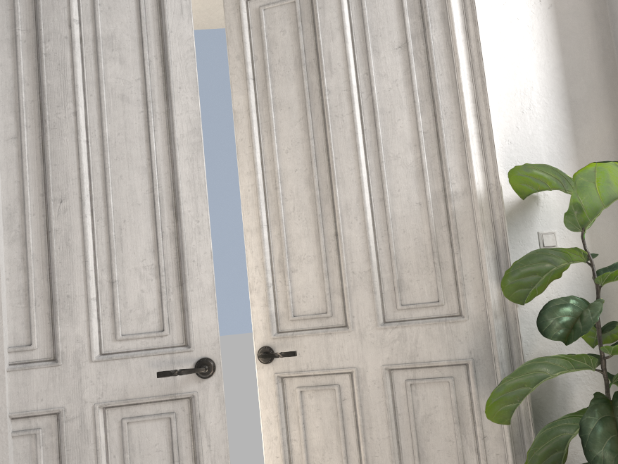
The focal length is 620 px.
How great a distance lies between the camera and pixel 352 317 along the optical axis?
8.80ft

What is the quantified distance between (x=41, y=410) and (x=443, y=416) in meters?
1.56

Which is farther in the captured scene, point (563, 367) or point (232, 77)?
point (232, 77)

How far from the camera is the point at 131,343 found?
2.42 metres

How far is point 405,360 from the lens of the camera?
2.59 metres

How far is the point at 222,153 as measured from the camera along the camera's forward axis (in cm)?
4237

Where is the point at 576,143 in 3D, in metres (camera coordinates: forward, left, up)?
(2.61, -1.13, 0.37)

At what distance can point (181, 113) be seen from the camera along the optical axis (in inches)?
99.6

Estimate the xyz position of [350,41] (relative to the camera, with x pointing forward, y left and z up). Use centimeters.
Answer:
(281, -19, 86)

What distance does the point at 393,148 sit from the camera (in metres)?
2.71

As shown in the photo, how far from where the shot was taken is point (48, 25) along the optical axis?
254 cm

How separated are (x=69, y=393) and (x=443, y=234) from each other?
1.60m

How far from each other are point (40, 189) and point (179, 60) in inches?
29.5

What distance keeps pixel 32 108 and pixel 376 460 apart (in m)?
2.00

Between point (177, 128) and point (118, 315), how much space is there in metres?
0.77

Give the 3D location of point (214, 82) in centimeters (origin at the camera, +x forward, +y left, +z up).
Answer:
(4065, 611, 965)

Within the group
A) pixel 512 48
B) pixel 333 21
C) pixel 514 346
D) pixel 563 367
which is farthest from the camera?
pixel 333 21

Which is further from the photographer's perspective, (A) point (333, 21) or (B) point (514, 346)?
(A) point (333, 21)

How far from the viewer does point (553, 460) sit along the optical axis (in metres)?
2.27

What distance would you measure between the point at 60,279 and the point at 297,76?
1.35 meters

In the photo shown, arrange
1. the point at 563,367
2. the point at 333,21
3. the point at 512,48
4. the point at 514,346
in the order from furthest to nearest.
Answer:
1. the point at 333,21
2. the point at 512,48
3. the point at 514,346
4. the point at 563,367

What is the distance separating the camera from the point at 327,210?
109 inches

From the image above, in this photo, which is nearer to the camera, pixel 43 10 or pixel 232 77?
pixel 43 10
